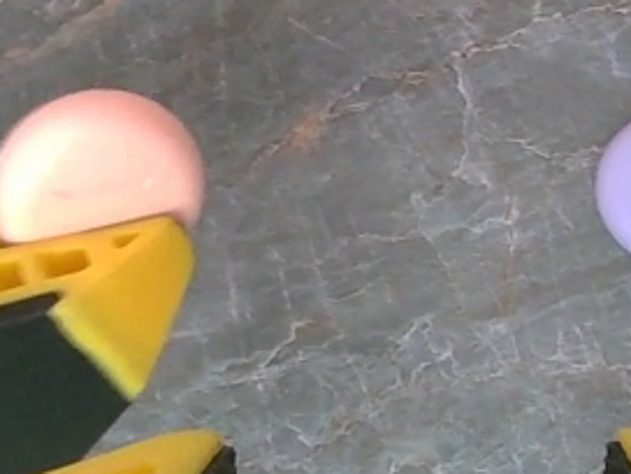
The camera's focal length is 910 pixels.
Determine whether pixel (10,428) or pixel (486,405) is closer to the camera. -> Pixel (10,428)
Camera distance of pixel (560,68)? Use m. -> 0.303 m
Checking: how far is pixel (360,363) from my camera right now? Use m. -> 0.323 m
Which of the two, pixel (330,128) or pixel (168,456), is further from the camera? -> Pixel (330,128)
